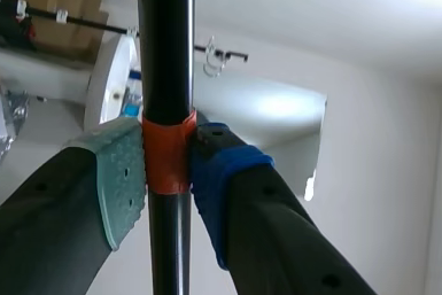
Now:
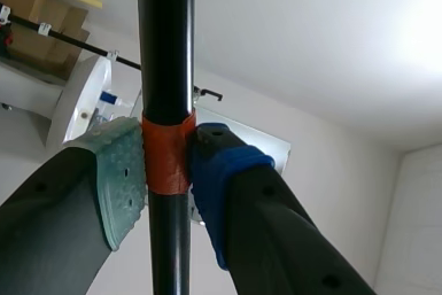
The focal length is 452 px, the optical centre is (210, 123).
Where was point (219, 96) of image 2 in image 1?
[245, 57]
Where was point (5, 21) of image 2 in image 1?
[23, 15]
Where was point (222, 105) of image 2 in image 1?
[248, 65]
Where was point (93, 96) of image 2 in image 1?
[122, 76]
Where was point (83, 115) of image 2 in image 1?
[115, 96]
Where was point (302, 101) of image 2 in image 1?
[332, 49]
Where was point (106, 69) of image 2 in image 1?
[130, 47]
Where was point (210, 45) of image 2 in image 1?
[230, 6]
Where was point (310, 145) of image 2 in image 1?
[346, 92]
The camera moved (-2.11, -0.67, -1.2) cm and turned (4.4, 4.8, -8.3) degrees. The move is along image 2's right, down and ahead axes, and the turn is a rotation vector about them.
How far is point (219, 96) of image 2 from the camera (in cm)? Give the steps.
In image 1: (245, 57)
Lens distortion: small
Corrected for the turn = (245, 57) rotated by (-4.4, -4.8, 8.3) degrees = (214, 95)
Shift in x = 214 - 219 = -5 px, too small to triangulate
Depth: about 164.8 cm
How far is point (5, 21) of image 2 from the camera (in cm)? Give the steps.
In image 1: (23, 15)
Lens distortion: small
Corrected for the turn = (23, 15) rotated by (-4.4, -4.8, 8.3) degrees = (-3, 19)
Shift in x = -3 - 5 = -8 px, too small to triangulate
Depth: about 158.2 cm
